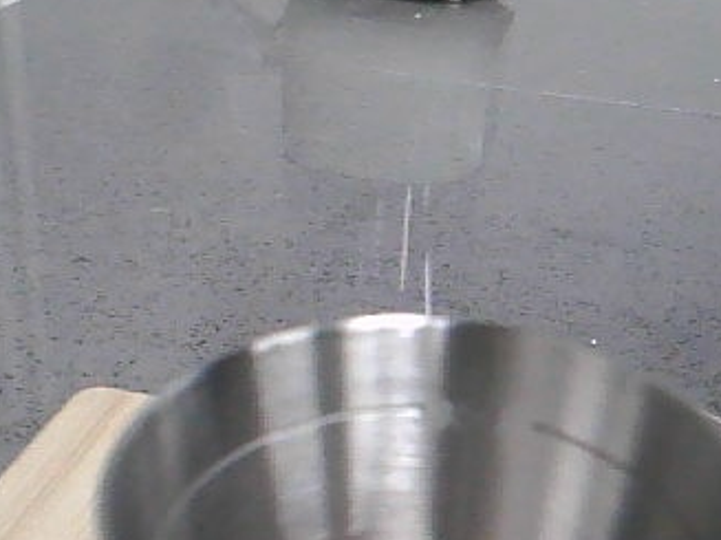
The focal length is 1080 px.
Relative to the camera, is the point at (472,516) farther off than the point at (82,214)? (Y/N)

N

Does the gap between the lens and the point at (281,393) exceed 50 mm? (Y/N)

Y

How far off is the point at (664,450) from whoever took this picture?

Roughly 108 mm

